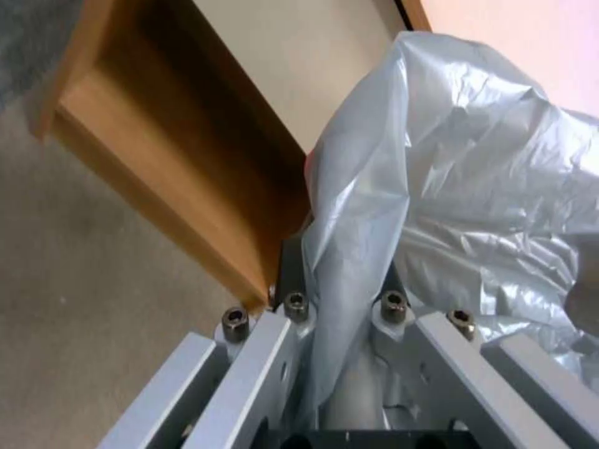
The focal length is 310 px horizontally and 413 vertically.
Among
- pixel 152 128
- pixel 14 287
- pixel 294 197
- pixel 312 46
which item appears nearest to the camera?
pixel 312 46

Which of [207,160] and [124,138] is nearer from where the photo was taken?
[124,138]

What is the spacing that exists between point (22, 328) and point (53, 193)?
133mm

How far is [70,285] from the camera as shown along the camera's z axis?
0.380 meters

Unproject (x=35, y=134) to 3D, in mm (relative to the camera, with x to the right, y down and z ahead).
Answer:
(-349, -88, 396)

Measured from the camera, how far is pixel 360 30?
276 millimetres

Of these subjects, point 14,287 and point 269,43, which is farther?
point 14,287

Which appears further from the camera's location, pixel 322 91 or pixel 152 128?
pixel 152 128

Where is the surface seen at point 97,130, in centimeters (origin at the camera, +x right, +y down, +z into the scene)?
(-26.8, -9.2, 39.7)

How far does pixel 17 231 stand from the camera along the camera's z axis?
0.356 meters

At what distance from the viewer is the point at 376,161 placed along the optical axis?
0.379ft

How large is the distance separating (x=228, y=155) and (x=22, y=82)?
299 mm

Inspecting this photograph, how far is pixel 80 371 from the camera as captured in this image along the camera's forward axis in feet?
1.188

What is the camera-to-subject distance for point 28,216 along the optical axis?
367 mm

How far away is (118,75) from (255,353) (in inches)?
19.14

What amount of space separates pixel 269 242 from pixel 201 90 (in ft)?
0.830

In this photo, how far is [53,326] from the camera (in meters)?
0.355

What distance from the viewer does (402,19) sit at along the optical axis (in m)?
0.266

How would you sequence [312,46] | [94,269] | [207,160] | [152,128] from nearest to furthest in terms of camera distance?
[312,46], [94,269], [152,128], [207,160]

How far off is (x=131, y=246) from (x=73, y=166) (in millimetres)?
112

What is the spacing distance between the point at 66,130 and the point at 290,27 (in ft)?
1.075

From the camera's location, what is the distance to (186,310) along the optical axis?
1.623 ft

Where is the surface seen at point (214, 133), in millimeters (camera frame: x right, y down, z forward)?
(-160, -127, 571)
